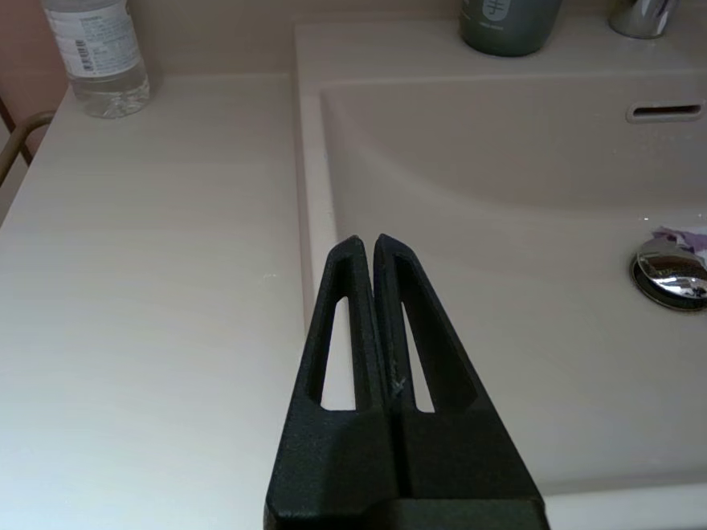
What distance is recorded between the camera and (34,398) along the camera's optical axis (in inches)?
10.59

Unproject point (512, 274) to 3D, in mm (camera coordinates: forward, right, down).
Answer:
(437, 131, 8)

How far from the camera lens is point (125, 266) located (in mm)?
338

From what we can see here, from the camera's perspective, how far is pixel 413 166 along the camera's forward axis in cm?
45.3

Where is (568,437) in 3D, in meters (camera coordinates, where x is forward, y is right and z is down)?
(0.344, 0.140, 0.114)

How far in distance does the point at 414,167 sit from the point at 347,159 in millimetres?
65

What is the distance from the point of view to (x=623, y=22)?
0.470 m

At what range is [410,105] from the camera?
16.79 inches

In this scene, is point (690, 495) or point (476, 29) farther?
point (476, 29)

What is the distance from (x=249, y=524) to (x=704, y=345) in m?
0.362

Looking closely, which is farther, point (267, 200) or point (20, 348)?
point (267, 200)

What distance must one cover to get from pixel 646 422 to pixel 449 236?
0.654ft

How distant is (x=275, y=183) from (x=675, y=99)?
33.9 cm

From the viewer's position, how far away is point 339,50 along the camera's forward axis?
1.461ft

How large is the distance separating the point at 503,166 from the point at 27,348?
38.9 centimetres

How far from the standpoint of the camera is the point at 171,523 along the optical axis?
23.1 cm

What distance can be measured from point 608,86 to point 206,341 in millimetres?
376

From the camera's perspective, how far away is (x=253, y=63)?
507mm

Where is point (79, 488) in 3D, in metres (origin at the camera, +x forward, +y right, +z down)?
(0.239, -0.133, 0.109)

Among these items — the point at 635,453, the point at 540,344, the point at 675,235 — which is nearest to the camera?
the point at 635,453

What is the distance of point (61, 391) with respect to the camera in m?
0.273

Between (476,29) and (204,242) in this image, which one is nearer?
(204,242)

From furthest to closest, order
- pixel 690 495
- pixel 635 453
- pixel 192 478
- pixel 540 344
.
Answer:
pixel 540 344 → pixel 635 453 → pixel 192 478 → pixel 690 495
